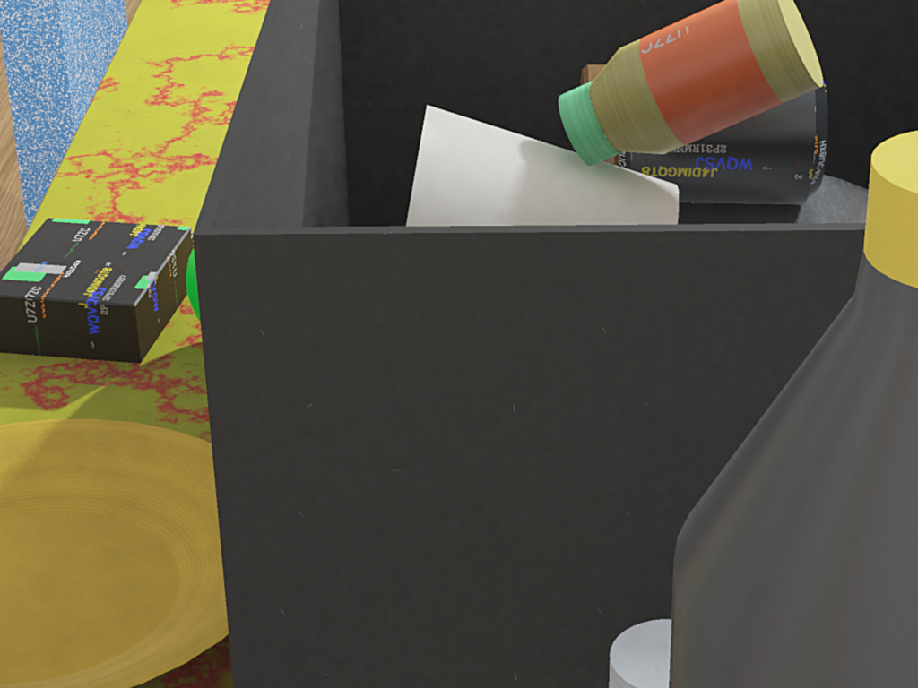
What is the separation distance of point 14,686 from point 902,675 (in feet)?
1.459

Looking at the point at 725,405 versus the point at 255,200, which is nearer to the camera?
the point at 725,405

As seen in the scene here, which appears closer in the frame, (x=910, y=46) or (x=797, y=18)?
(x=797, y=18)

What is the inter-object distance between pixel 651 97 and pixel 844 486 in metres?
0.439

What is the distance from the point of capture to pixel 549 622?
571 mm

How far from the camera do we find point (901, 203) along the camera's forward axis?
31.1 centimetres

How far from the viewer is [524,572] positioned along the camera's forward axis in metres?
0.563

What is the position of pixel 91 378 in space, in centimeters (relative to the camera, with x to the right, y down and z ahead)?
(-16.6, 1.6, 90.1)

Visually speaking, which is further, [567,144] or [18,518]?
[567,144]

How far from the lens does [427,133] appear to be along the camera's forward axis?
2.509 ft

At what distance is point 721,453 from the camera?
0.543m

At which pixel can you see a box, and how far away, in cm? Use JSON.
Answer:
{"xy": [93, 289], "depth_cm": 91.2}

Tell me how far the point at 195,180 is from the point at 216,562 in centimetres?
38.8

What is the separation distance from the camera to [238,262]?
1.701 ft

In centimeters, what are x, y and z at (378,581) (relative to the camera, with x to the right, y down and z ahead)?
(-2.3, 6.7, 56.5)

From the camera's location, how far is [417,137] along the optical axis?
92.7cm

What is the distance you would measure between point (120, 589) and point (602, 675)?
0.785 ft

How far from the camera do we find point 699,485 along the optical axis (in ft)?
1.797
